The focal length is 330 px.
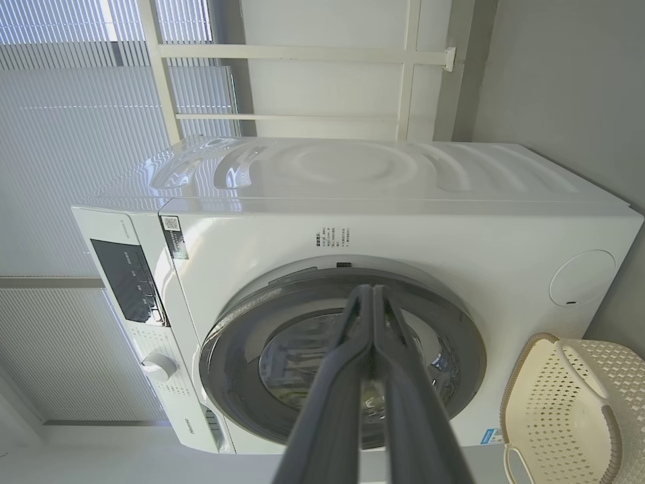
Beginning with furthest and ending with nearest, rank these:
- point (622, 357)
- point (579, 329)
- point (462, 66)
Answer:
1. point (462, 66)
2. point (579, 329)
3. point (622, 357)

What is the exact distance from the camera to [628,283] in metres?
0.464

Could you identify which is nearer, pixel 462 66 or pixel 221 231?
pixel 221 231

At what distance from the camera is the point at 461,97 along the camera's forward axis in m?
1.011

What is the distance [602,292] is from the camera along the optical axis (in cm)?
47.4

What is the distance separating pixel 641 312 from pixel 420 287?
1.191 feet

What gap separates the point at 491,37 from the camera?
0.939 metres

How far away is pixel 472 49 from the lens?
96.0cm

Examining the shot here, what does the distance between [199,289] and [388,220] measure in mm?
285

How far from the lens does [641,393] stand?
334 millimetres

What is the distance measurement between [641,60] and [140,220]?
0.750m

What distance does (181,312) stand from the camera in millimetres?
516

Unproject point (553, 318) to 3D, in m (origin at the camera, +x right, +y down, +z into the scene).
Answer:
(0.369, 0.124, 0.485)

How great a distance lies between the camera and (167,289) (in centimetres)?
49.3

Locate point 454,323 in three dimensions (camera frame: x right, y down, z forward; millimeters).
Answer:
(187, 116, 450)

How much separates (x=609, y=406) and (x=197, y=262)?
526 mm

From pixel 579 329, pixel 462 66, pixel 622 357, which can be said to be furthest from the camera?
pixel 462 66

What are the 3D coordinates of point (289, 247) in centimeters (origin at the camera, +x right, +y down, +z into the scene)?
(-4.3, 0.8, 45.1)

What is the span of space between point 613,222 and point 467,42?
0.800m

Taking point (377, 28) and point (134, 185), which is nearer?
point (134, 185)

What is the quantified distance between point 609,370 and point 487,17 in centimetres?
101.0

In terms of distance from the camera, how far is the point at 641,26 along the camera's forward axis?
0.426 metres

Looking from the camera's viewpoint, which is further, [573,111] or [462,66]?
[462,66]
